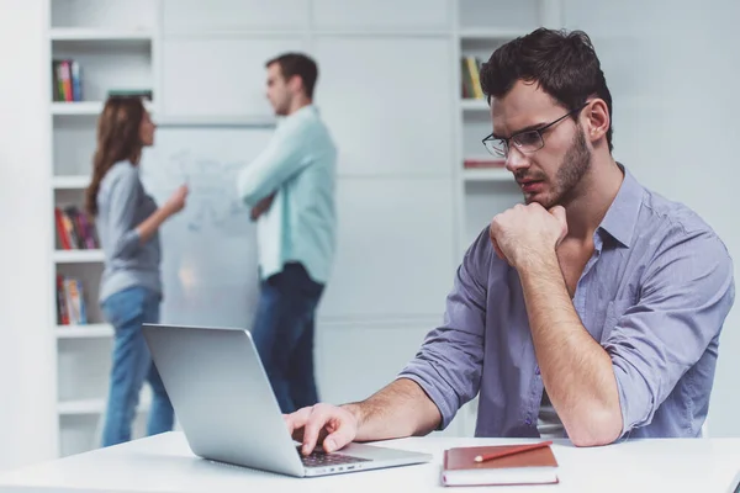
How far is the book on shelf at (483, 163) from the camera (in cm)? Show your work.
Opposite edges: (462, 163), (504, 163)
Real size ≈ 18.9 cm
Size in the image = 504 − 462 = 42 px
Focal length ≈ 1000 px
Depth = focal length × real size / size in the image = 1000 × 18.9 / 42 = 450.0 cm
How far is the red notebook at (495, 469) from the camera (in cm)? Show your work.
Opposite edges: (442, 466), (558, 463)
Real size ≈ 12.2 cm
Size in the image = √((558 − 442)² + (466 − 463)²) = 116 px
Depth = focal length × real size / size in the image = 1000 × 12.2 / 116 = 105.2 cm
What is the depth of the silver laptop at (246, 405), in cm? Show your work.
Opposite edges: (143, 326), (430, 458)
Real size ≈ 38.0 cm
Size in the image = √((430 − 143)² + (458 − 326)²) = 316 px
Depth = focal length × real size / size in the image = 1000 × 38.0 / 316 = 120.3 cm
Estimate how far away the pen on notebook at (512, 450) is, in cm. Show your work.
Opposite edges: (473, 460), (551, 442)
Real size ≈ 8.9 cm
Size in the image = √((551 − 473)² + (460 − 442)²) = 80 px
Depth = focal length × real size / size in the image = 1000 × 8.9 / 80 = 111.2 cm
